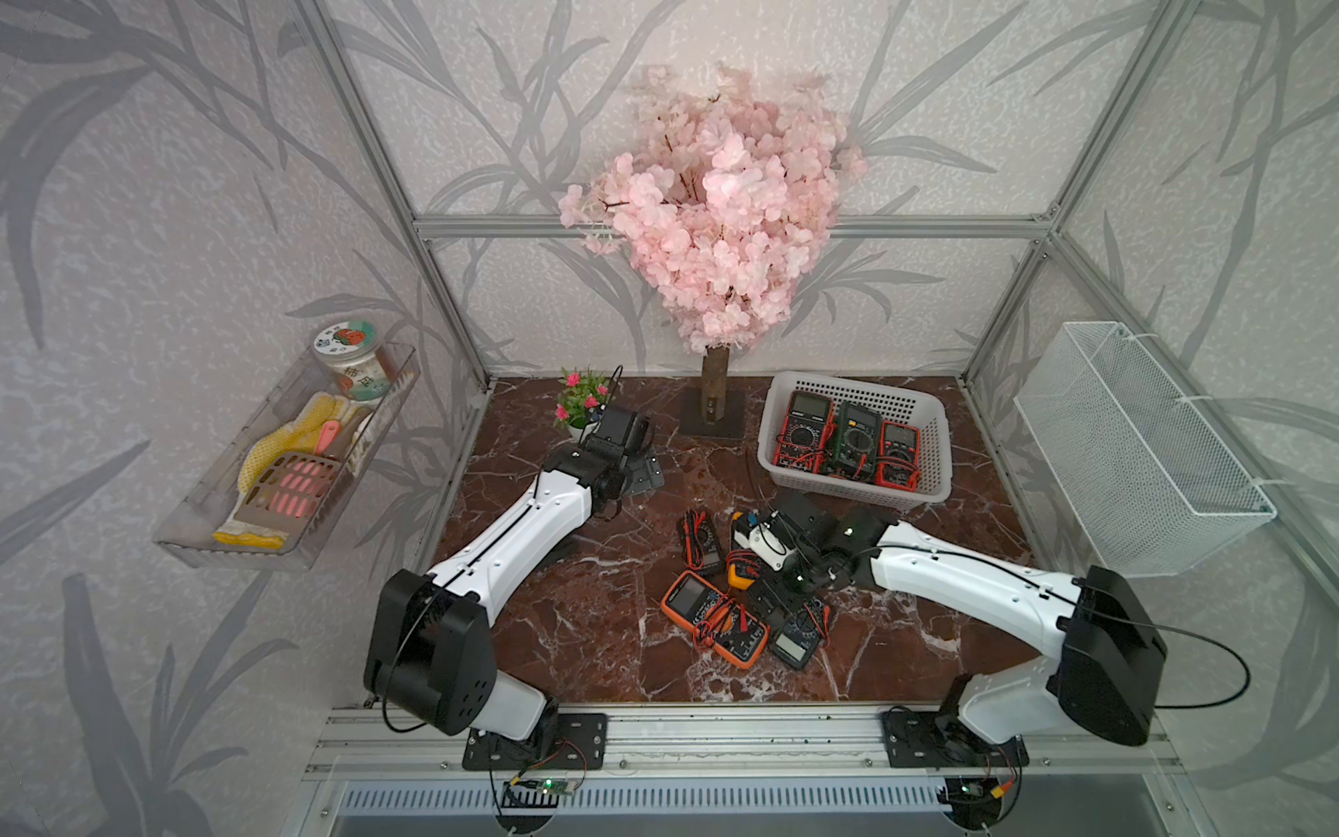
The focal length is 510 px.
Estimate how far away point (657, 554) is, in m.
0.95
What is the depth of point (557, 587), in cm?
90.8
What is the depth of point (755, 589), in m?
0.73
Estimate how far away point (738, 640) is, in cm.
81.1
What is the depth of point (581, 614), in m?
0.87
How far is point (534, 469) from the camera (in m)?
1.07
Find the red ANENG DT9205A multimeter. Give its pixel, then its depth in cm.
(805, 441), 100.3 cm
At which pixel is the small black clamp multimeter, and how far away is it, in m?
(701, 548), 0.906 m
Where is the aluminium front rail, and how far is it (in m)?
(668, 735), 0.766 m
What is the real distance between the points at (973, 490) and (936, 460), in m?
0.13
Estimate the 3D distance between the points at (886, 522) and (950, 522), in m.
0.50
